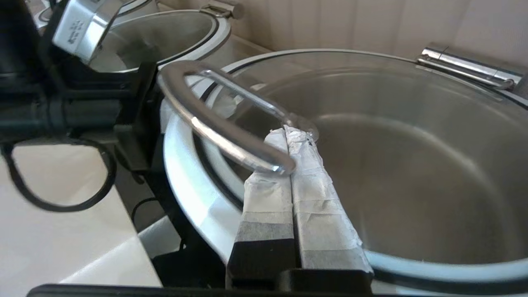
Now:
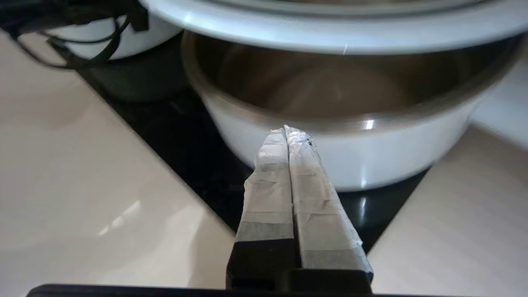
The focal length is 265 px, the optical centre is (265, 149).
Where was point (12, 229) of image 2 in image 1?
out of view
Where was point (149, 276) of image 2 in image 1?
out of view
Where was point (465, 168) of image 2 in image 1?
out of view
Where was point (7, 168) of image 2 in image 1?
out of view
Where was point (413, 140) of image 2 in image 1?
out of view
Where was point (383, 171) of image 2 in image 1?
out of view
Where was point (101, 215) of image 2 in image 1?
out of view
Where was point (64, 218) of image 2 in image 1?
out of view
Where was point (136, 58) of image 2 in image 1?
hidden
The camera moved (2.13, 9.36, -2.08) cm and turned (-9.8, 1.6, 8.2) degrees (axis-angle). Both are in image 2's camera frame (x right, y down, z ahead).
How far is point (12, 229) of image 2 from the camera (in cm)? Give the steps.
Match in image 1: out of view, so can't triangulate
Estimated depth ≈ 32.3 cm
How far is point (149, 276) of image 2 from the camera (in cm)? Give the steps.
Match in image 1: out of view, so can't triangulate
Estimated depth ≈ 25.8 cm
